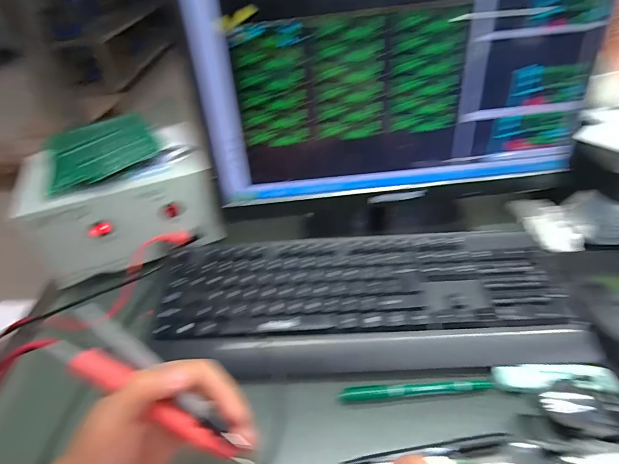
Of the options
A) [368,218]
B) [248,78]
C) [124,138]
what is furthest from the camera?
[368,218]

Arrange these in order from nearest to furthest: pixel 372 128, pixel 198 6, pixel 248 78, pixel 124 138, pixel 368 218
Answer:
pixel 198 6 → pixel 248 78 → pixel 372 128 → pixel 124 138 → pixel 368 218

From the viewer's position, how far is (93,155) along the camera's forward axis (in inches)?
16.68

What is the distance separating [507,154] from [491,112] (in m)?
0.066

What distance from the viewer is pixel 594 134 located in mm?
443

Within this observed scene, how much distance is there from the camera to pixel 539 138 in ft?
1.426

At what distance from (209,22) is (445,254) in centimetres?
34.5

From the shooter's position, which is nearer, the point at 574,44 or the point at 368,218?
the point at 574,44

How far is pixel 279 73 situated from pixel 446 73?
0.579 feet

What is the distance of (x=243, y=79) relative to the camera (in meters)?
0.369

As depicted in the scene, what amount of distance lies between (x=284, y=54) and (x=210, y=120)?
0.340 feet

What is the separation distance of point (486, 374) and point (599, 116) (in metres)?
0.358

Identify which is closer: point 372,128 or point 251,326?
point 251,326

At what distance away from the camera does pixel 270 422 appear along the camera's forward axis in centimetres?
32.2

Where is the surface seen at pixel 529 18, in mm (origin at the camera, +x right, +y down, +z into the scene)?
(220, -213, 363)

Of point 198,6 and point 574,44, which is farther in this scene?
point 574,44

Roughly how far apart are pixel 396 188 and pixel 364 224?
0.322 ft

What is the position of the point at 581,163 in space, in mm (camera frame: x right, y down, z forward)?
(329, -82, 439)

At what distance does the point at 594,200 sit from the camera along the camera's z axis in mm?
438

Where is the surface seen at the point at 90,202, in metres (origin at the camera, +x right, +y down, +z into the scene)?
(-0.247, -0.033, 0.408)

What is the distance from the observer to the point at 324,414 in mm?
331

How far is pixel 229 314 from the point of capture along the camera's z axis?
14.90 inches

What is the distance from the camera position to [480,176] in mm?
460
